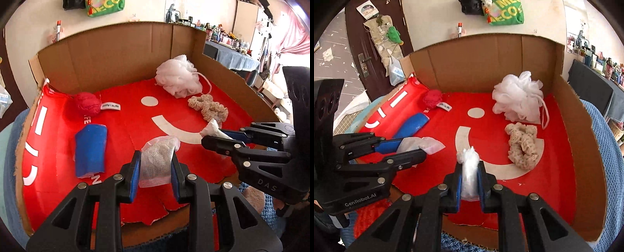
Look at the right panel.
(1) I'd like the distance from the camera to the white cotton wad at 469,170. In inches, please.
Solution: Roughly 4.1 in.
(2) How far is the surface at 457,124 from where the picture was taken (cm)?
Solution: 20.1 cm from the camera.
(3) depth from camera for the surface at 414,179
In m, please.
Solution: Approximately 0.139 m.
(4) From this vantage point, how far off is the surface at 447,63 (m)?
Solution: That's 0.232 m.
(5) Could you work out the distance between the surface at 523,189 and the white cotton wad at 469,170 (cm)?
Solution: Somewhere around 6.8 cm.
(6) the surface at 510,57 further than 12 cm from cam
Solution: yes
